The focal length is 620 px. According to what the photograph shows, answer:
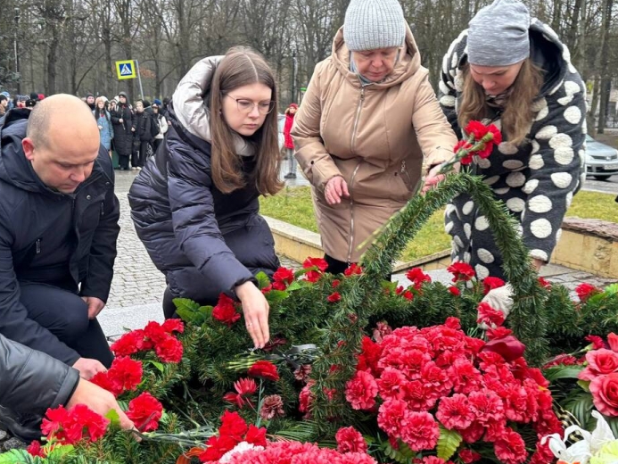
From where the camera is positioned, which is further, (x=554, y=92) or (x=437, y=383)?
(x=554, y=92)

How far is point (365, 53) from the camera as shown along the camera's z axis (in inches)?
103

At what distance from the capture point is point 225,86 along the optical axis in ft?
7.62

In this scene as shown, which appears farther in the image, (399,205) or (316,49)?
(316,49)

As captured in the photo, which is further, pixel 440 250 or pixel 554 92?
pixel 440 250

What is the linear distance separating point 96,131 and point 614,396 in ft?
5.87

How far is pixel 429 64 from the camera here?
25.3 meters

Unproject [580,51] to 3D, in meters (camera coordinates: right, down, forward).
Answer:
(8.65, -5.75, 19.76)

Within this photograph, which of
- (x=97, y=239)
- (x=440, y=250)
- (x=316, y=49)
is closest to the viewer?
(x=97, y=239)

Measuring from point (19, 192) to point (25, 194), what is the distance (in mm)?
23

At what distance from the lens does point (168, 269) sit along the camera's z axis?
2.64 meters

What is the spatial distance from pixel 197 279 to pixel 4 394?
101cm

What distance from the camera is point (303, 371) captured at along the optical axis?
1.94m

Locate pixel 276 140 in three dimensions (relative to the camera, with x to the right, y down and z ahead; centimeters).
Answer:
(-13, -38, 256)

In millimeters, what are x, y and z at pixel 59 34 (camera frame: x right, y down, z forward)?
(-10807, -8548, 26682)

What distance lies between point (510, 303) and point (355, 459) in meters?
0.98

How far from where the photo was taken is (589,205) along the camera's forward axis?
8596 millimetres

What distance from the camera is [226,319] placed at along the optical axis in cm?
201

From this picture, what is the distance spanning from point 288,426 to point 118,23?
31521 millimetres

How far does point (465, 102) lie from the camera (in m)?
2.49

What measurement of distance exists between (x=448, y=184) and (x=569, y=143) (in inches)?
41.3

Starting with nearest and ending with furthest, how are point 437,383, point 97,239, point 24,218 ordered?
point 437,383
point 24,218
point 97,239

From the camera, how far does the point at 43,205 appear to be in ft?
7.76
